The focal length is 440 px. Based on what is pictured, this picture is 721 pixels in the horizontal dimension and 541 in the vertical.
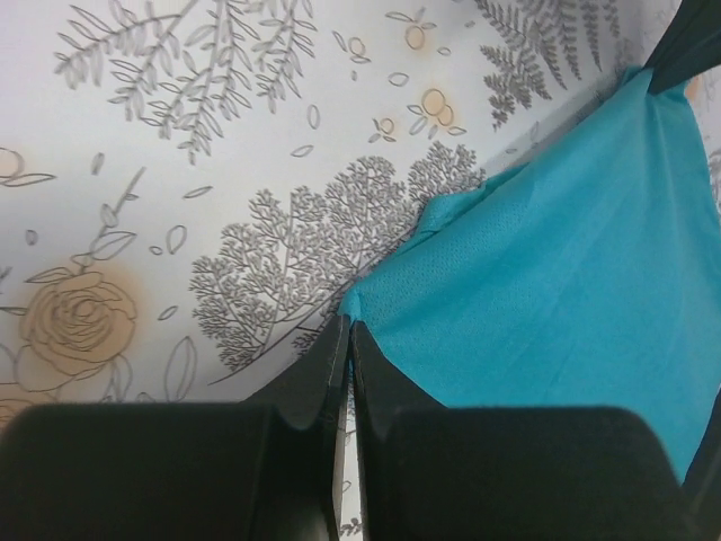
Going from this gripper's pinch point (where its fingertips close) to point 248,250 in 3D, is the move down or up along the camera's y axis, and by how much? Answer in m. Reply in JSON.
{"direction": "up", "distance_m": 0.025}

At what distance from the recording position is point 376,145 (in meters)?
0.160

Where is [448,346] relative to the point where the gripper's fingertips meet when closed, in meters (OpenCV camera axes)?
(0.039, 0.010, 0.023)

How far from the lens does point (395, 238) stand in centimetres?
16.9

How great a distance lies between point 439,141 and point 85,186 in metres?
0.124

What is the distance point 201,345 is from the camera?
0.136 meters

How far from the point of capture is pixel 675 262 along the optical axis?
0.807ft

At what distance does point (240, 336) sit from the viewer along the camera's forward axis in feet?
0.466

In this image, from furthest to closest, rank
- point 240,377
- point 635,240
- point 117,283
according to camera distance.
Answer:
1. point 635,240
2. point 240,377
3. point 117,283

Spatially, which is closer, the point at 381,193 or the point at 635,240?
the point at 381,193

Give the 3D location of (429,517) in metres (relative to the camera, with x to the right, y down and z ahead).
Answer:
(0.005, 0.016, 0.028)

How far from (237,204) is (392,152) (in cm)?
6.2

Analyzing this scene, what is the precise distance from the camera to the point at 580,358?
216mm

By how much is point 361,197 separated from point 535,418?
0.434ft

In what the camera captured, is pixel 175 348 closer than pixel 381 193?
Yes

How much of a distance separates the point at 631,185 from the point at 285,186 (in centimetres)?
18.1

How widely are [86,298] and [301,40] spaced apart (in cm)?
10.2

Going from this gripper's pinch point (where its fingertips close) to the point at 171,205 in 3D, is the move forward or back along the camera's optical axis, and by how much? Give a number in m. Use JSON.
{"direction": "back", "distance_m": 0.022}

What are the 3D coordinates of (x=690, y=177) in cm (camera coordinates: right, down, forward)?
(19.3, -5.5, 24.8)

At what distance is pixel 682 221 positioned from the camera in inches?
9.78

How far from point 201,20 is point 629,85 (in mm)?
204

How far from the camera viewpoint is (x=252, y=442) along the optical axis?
0.032 meters

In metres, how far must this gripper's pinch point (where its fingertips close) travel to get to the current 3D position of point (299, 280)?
0.023

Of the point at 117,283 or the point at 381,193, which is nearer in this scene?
the point at 117,283

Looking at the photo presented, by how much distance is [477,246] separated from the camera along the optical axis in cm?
17.4

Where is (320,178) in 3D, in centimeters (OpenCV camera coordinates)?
(-1.1, -3.2, 15.0)

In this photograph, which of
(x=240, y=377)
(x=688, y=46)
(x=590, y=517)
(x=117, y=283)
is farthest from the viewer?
(x=688, y=46)
